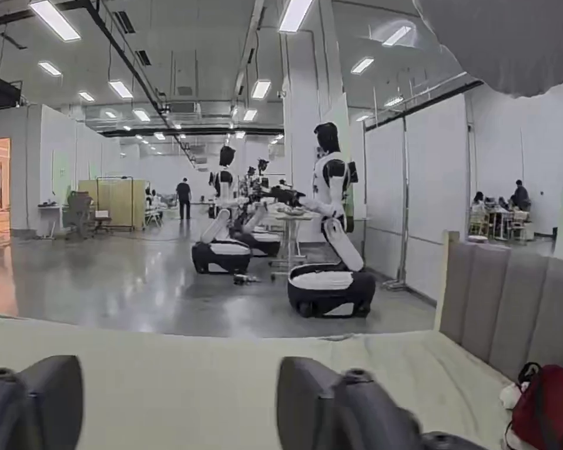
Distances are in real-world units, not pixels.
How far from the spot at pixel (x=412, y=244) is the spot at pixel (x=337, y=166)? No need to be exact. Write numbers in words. Four feet.
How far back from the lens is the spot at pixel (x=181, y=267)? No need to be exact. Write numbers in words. Fourteen feet.
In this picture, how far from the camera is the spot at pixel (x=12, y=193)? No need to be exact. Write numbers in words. Eighteen feet.
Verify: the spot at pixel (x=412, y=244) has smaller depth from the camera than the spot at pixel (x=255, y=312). No.
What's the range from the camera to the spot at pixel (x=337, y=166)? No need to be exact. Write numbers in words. Eight feet.
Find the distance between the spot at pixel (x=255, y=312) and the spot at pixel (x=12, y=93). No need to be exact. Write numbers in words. Twenty-three feet.
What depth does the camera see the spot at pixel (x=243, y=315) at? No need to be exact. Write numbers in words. Nine feet.
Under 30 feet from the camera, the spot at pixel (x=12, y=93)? Yes.
